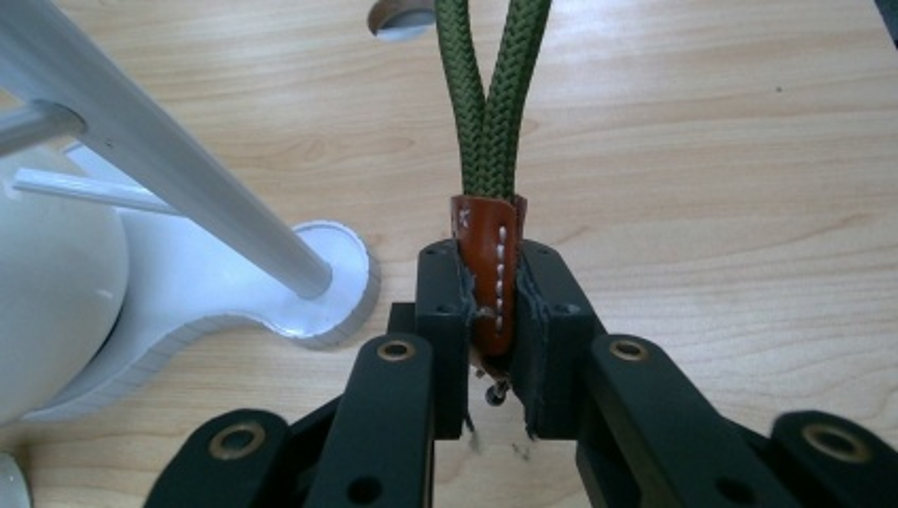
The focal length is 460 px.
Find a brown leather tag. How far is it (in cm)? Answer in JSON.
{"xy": [488, 219], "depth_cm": 9.0}
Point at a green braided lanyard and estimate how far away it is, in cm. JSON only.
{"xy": [488, 117], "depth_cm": 8.9}
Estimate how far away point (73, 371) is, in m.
0.190
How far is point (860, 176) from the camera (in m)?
0.197
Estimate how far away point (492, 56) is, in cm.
26.7
